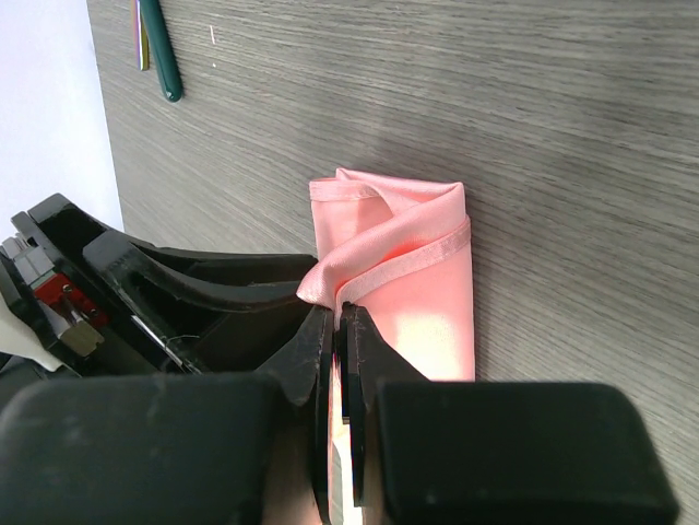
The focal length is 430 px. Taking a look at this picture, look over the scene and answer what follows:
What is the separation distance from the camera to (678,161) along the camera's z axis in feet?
0.387

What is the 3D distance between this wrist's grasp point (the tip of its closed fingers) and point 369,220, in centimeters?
4.8

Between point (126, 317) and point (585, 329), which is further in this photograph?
point (585, 329)

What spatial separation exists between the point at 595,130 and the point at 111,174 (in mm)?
531

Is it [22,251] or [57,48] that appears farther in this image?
[57,48]

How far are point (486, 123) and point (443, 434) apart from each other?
0.146 metres

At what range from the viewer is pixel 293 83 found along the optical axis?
22.5 centimetres

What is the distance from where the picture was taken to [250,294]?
15.1cm

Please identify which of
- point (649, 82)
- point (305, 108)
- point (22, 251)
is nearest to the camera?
point (649, 82)

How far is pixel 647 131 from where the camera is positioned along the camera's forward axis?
0.121 meters

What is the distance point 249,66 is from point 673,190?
219 millimetres

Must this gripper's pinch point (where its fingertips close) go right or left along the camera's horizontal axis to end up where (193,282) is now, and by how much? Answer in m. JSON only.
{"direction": "left", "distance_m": 0.048}

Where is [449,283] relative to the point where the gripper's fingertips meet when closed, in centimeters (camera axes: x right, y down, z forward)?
(4.0, -1.0, 1.1)

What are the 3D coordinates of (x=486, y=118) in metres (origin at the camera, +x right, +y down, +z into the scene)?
(0.049, -0.052, 0.155)

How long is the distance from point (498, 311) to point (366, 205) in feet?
0.228

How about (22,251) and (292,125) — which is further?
(292,125)

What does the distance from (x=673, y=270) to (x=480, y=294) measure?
68 millimetres

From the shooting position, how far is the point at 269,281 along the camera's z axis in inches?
7.98

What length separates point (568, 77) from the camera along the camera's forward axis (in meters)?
0.132

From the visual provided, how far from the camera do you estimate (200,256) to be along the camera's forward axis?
18.0cm

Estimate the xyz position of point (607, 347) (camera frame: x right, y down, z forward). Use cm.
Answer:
(8.9, 2.9, 14.6)

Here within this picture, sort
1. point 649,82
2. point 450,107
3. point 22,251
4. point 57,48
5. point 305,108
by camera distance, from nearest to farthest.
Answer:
1. point 649,82
2. point 22,251
3. point 450,107
4. point 305,108
5. point 57,48

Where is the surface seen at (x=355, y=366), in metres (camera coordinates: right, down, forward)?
(0.001, 0.022, 0.092)

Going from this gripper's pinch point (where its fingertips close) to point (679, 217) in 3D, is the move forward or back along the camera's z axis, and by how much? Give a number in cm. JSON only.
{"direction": "back", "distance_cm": 2.8}

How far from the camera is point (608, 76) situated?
12.4 cm

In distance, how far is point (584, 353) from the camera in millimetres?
153

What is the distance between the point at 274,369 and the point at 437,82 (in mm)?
130
